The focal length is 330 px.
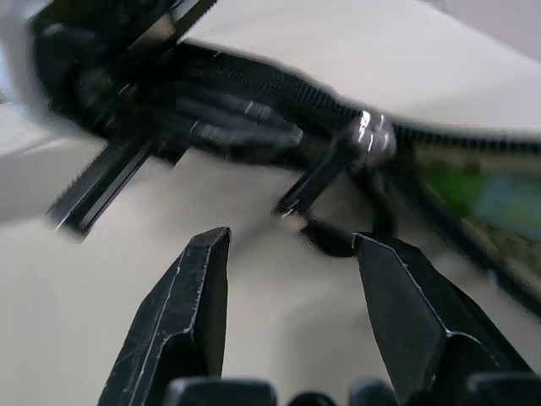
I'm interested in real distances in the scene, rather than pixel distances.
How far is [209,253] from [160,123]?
5.7 centimetres

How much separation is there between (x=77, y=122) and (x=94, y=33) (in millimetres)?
33

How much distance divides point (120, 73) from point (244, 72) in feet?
0.140

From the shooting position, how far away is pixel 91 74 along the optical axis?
0.354 ft

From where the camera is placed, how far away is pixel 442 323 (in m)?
0.060

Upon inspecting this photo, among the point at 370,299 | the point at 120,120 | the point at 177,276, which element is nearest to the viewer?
the point at 177,276

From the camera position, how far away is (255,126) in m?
0.098

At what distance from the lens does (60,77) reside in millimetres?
107

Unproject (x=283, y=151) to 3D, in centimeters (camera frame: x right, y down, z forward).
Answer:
(0.5, -1.5, 9.9)

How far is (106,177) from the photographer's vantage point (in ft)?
0.373

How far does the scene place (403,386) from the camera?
0.229 ft

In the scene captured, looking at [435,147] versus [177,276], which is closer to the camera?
[177,276]

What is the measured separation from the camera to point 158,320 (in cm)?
6.1

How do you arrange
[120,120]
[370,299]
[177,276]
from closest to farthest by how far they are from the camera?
[177,276] < [370,299] < [120,120]

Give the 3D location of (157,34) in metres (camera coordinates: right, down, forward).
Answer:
(-0.037, -0.059, 0.114)

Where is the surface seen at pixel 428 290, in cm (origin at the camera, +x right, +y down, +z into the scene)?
(3.3, 1.7, 6.6)

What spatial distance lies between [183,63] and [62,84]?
4.0 centimetres

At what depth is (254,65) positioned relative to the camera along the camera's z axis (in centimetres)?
10.5

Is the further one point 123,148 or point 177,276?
point 123,148

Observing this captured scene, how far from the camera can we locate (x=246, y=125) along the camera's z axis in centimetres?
9.9

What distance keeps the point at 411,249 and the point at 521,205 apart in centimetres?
4.6

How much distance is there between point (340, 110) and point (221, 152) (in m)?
0.038
